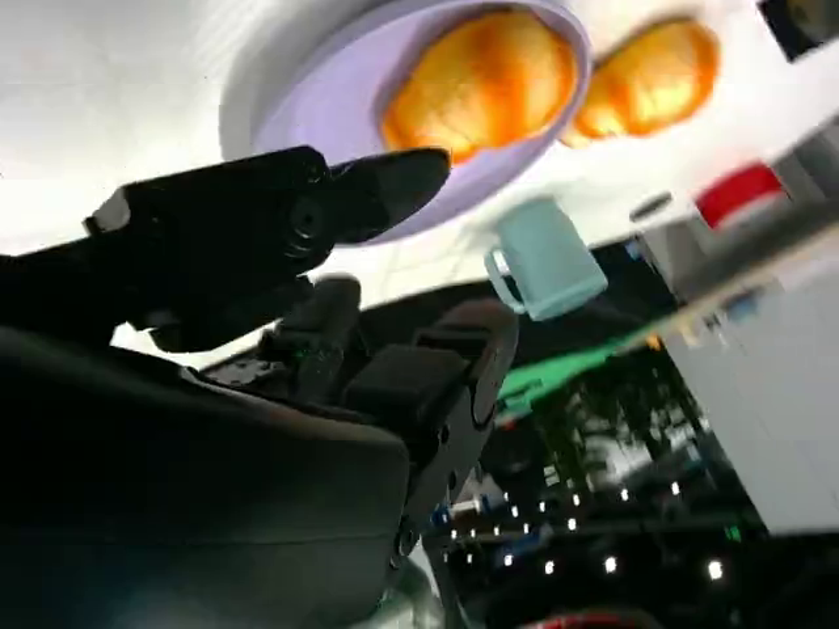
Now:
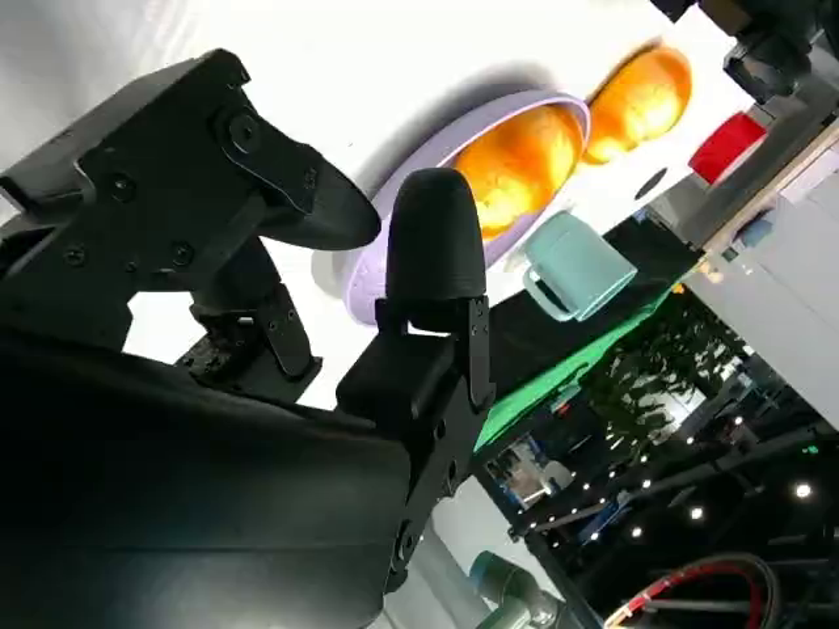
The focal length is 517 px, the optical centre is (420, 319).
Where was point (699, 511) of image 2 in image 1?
[613, 564]
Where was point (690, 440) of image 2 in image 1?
[624, 495]
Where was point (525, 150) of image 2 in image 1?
[499, 58]
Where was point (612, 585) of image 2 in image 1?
[511, 609]
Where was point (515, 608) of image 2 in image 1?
[401, 606]
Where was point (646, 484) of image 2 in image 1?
[572, 525]
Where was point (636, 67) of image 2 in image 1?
[663, 35]
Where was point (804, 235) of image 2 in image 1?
[787, 323]
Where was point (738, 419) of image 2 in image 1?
[675, 486]
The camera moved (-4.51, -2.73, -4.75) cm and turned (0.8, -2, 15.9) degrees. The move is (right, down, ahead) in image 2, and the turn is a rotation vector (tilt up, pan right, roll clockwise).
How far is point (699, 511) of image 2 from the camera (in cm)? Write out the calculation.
Same point in image 1: (613, 564)
Lens distortion: small
With the camera's turn undone = (613, 564) rotated by (-0.8, 2, -15.9) degrees = (697, 510)
Parallax in x = 697 - 699 = -2 px, too small to triangulate
Estimated depth: about 415.7 cm
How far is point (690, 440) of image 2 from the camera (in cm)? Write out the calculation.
Same point in image 1: (624, 495)
Lens distortion: small
With the camera's turn undone = (624, 495) rotated by (-0.8, 2, -15.9) degrees = (688, 439)
Parallax in x = 688 - 690 = -2 px, too small to triangulate
Estimated depth: about 417.0 cm
